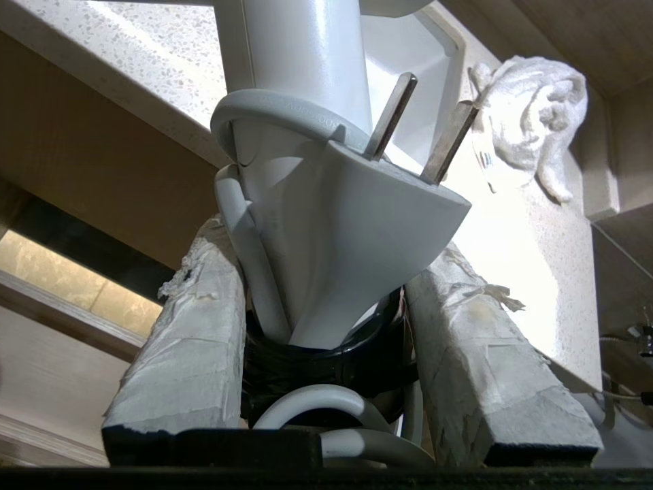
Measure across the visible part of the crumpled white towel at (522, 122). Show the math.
Actual span ≈ 17.5 cm
Edge pixels: (512, 188), (532, 57)
Span in pixels = √((532 - 512)² + (188 - 57)²) = 133 px
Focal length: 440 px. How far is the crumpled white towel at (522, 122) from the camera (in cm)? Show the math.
Depth = focal length × actual span / span in pixels = 440 × 17.5 / 133 = 57.9 cm
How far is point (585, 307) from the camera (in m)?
0.56
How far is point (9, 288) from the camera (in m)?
0.68
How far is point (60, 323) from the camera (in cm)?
72.6
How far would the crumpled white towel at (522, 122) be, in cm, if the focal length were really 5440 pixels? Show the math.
Depth = focal length × actual span / span in pixels = 5440 × 17.5 / 133 = 715.8 cm
